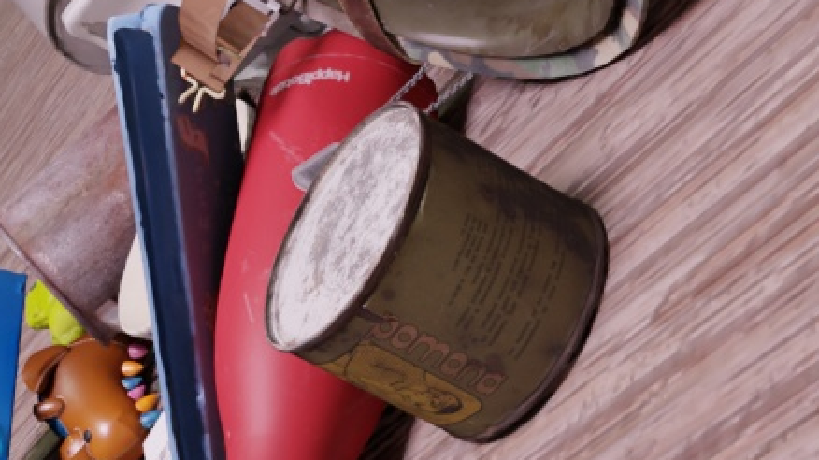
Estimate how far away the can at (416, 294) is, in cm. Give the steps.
Edges: (302, 203), (584, 345)
Actual size ~ 10.3 cm
Apparent size = sqrt((584 - 302)**2 + (345 - 203)**2) = 316 px
Focal length ~ 1720 px
Distance = focal length * actual size / apparent size = 1720 * 10.3 / 316 = 56.1 cm
